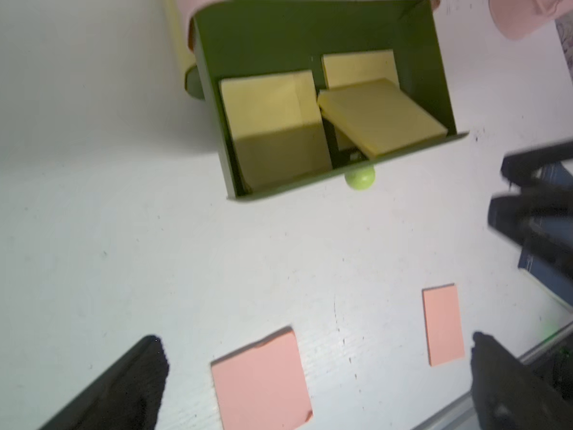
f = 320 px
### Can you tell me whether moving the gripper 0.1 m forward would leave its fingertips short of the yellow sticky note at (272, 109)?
Yep

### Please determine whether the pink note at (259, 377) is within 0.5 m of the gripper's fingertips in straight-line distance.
Yep

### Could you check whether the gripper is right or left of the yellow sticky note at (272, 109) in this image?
Right

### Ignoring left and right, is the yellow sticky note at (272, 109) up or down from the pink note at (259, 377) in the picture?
Up

